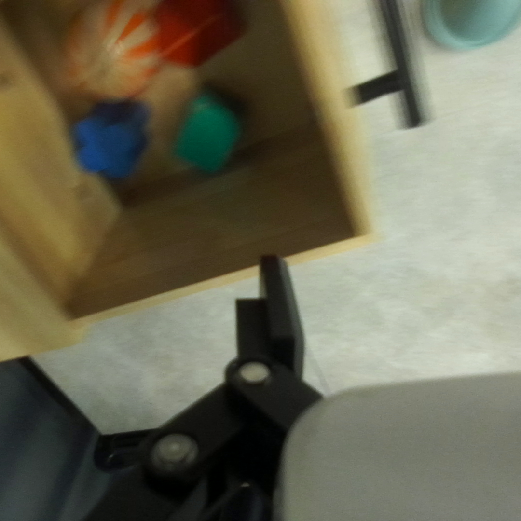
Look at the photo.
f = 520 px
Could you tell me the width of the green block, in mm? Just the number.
35
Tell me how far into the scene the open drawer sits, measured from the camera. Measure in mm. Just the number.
202
